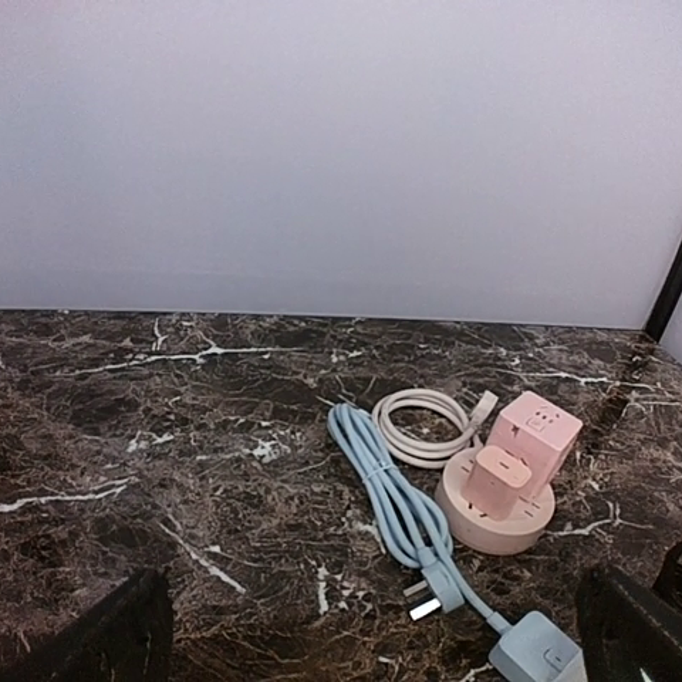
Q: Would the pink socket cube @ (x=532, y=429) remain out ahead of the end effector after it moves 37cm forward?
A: No.
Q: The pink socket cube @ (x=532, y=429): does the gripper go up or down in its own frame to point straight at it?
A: Down.
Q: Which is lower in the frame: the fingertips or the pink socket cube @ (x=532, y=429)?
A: The fingertips.
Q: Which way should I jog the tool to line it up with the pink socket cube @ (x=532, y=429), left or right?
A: right
